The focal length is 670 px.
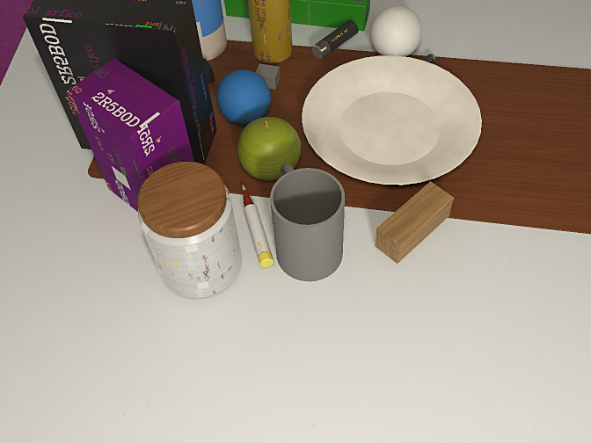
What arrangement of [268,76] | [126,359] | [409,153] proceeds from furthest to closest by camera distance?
[268,76] > [409,153] > [126,359]

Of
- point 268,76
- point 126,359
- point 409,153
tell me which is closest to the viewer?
point 126,359

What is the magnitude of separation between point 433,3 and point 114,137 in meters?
0.535

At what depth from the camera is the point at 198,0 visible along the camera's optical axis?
2.694 ft

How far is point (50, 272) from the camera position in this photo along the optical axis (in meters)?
0.716

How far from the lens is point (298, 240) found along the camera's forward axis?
63.7 centimetres

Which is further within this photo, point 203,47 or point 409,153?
point 203,47

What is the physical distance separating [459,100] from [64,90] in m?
0.460

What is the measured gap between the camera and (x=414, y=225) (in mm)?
688

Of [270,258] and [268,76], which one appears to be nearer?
[270,258]

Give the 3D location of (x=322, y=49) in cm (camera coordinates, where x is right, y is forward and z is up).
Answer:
(3.5, 87.5, 22.5)

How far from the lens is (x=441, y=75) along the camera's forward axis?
834 mm

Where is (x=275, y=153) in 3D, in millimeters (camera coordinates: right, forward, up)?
(-21, 725, 74)

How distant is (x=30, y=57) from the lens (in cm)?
92.1

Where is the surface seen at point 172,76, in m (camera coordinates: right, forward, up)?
(-0.126, 0.683, 0.148)

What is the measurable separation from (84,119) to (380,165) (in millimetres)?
329

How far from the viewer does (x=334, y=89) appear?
836 mm

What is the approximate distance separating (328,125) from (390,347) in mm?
291

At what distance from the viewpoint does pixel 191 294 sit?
0.680 meters

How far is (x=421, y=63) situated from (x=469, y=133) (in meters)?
0.124

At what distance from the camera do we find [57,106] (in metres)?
0.863

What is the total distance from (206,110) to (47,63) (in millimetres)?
176
